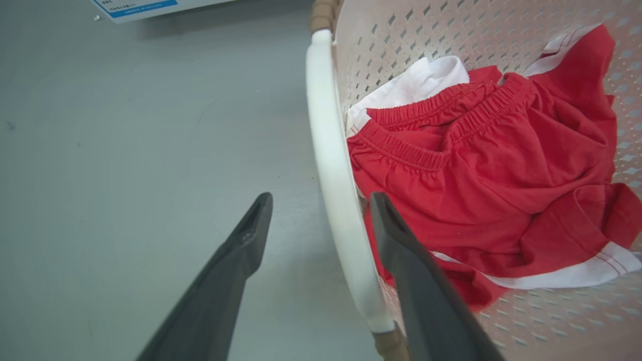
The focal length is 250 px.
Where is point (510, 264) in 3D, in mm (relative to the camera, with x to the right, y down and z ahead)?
(137, 52, 173)

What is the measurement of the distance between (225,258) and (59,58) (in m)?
0.411

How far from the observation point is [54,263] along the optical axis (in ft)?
0.792

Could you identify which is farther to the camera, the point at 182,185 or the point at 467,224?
the point at 182,185

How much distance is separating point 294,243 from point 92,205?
0.738 feet

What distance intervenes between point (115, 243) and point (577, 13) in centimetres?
45.7

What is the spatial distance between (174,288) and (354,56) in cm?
26.7

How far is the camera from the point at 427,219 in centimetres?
17.4

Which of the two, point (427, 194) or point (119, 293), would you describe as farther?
point (119, 293)

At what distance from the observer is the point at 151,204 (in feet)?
0.852

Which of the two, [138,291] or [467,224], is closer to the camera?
[467,224]

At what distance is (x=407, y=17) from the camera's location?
0.157m

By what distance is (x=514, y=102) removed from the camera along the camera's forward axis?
16.3 cm

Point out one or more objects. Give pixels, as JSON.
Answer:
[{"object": "blue band", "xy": [133, 6]}]

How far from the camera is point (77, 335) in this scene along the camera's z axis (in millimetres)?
233

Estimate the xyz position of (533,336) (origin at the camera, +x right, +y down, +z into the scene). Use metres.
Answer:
(0.119, 0.080, 0.131)

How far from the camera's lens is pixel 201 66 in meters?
0.284

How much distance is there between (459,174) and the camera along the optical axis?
16.9 cm
